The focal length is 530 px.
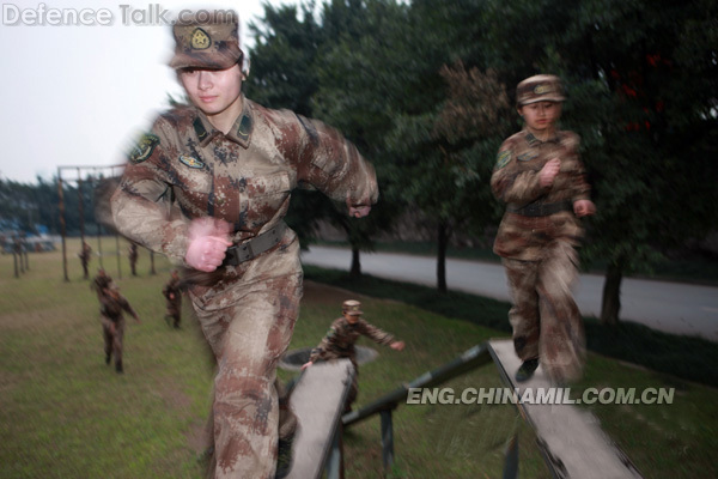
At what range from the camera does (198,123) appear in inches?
92.4

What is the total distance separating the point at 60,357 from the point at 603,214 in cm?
1217

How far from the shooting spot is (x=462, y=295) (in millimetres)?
19125

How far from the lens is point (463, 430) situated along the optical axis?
8.06m

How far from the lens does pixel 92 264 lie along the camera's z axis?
3641 centimetres

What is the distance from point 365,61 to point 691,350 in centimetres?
936

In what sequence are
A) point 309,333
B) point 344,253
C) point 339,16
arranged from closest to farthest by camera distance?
point 309,333 → point 339,16 → point 344,253

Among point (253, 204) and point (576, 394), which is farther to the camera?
point (576, 394)

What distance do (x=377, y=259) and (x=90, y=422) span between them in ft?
89.8

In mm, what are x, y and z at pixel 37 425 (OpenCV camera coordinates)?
(-5163, 2990, 8516)

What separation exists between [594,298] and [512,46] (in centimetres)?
1276

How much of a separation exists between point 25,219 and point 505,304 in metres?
30.1

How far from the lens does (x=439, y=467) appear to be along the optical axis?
273 inches

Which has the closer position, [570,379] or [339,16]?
[570,379]

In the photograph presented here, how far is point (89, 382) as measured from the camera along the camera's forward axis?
10578 mm

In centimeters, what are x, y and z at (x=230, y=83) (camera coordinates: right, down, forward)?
(-56, -68, 229)

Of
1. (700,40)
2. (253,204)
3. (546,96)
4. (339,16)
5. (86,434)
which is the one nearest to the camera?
(253,204)

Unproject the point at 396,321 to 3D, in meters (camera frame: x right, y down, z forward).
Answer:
(1.11, 2.40, 15.54)

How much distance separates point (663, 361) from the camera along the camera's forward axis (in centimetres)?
1040

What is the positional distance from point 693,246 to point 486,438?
19520mm

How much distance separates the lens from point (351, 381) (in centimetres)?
457

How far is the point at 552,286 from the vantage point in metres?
3.49

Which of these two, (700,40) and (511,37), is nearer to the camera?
(700,40)
